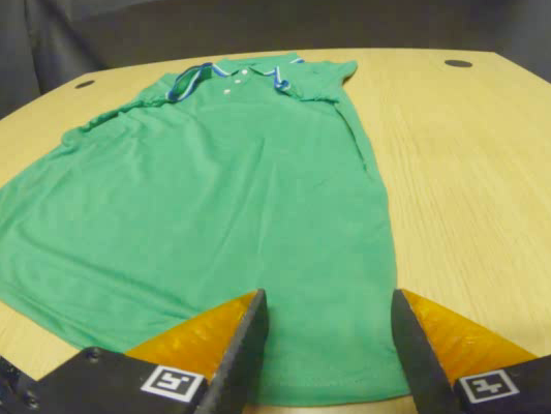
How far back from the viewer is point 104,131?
41.0cm

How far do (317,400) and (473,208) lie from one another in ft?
0.590

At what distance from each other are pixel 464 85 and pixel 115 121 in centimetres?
52.4

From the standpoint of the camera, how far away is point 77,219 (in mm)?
263

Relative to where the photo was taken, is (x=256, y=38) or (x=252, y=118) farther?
(x=256, y=38)

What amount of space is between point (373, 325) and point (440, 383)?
8.3 cm

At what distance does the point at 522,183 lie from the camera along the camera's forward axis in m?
0.217

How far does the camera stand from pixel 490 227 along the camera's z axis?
0.632 ft

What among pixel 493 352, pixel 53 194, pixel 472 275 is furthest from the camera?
pixel 53 194

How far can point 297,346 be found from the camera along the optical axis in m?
0.157

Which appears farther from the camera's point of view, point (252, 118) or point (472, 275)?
point (252, 118)

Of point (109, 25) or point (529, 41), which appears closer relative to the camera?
point (529, 41)

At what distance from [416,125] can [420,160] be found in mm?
78

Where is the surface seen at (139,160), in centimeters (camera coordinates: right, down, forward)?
(-14.7, -4.9, 33.1)

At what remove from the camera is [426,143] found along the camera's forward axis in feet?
0.949

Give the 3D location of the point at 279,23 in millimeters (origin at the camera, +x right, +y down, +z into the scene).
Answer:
(-6, -452, 628)

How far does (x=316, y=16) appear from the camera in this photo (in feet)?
1.954

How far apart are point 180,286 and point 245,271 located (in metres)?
0.044

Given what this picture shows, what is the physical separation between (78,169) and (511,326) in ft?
1.392

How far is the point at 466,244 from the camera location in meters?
0.187

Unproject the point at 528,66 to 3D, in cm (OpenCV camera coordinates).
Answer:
(55.6, -33.6, 51.1)

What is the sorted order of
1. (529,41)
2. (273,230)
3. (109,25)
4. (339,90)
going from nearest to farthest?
(273,230) → (339,90) → (529,41) → (109,25)

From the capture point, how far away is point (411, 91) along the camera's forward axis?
400mm
